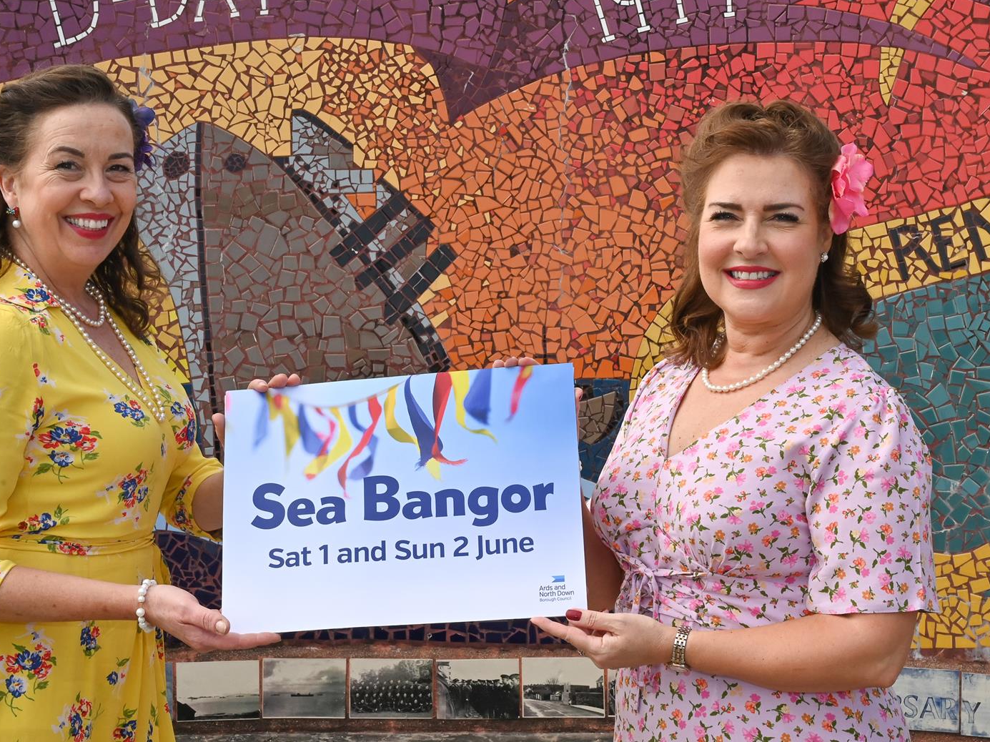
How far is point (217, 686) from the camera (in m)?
4.12
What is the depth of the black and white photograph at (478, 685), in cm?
406.6
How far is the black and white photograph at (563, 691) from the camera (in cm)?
405.9
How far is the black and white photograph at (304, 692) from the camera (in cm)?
410.2
